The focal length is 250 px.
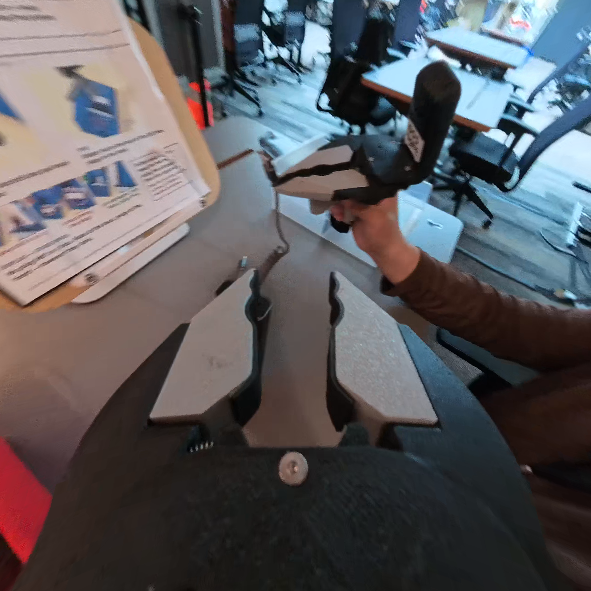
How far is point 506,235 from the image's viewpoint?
2.034m

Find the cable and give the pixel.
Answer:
(278, 220)

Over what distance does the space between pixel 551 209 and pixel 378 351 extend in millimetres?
3507

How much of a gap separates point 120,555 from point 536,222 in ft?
10.451

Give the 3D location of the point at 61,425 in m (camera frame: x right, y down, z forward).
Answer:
(-0.267, 0.148, 0.283)

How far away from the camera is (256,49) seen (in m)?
2.331

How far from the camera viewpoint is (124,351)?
0.339 meters

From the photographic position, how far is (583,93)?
12.931ft

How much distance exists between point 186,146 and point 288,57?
4.552m

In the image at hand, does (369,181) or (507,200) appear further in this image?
(507,200)

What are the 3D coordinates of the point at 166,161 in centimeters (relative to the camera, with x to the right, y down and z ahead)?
(-18.8, -19.4, 36.0)

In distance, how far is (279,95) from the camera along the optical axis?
3.009 meters

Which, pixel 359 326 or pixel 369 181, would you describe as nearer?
pixel 359 326

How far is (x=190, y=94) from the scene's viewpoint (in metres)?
1.535

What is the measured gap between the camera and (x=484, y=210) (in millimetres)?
2015

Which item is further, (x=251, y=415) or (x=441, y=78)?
(x=441, y=78)

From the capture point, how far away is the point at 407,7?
92.37 inches
